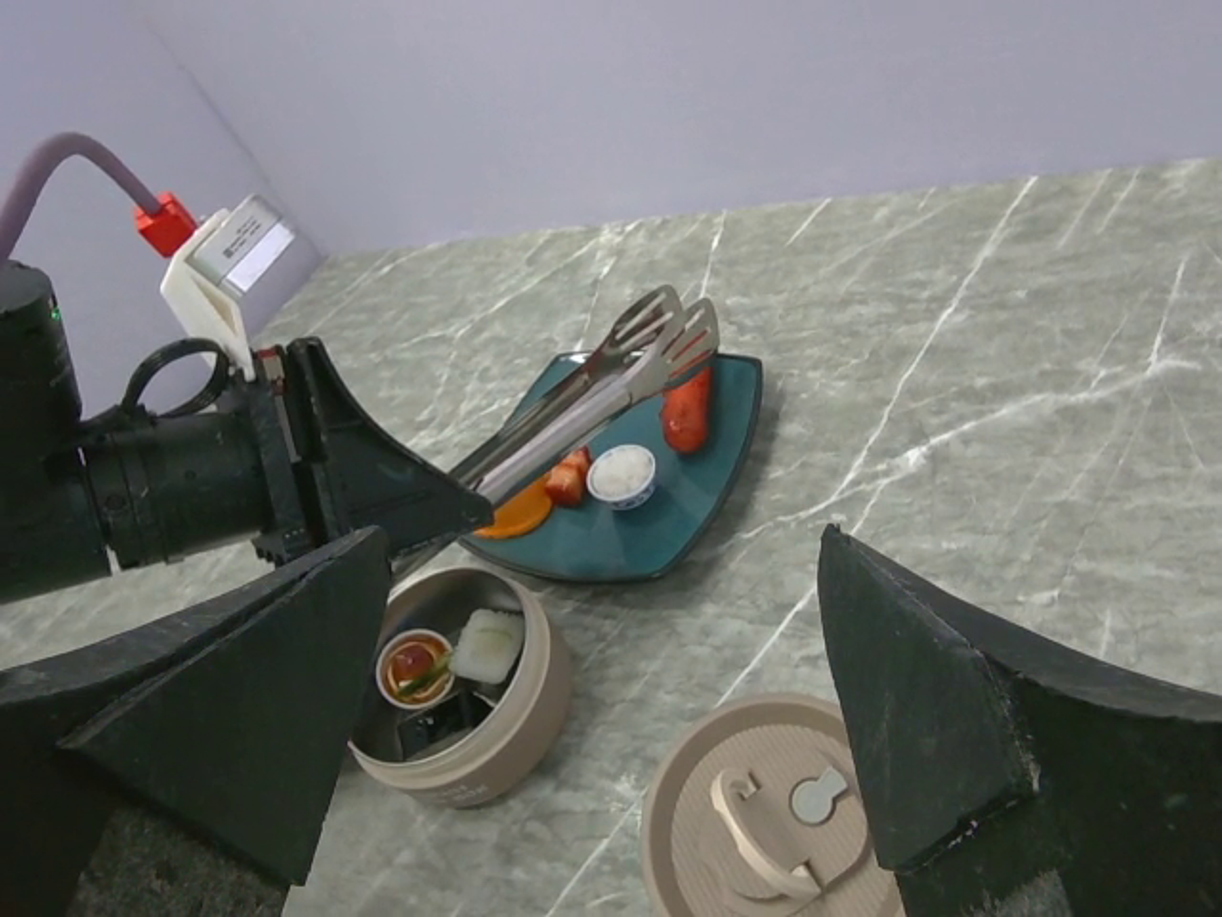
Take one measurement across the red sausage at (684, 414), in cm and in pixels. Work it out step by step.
Actual size ≈ 4.6 cm
Opposite edges: (682, 453), (687, 381)
Size in pixels = √((687 − 682)² + (453 − 381)²) = 72 px
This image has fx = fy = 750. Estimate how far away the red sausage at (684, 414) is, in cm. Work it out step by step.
Depth = focal length × actual size / size in pixels = 750 × 4.6 / 72 = 47.9 cm
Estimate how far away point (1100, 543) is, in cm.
34.7
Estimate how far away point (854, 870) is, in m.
0.284
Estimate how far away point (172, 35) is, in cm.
77.7
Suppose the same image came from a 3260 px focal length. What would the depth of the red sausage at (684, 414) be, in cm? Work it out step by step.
Depth = focal length × actual size / size in pixels = 3260 × 4.6 / 72 = 208.3 cm
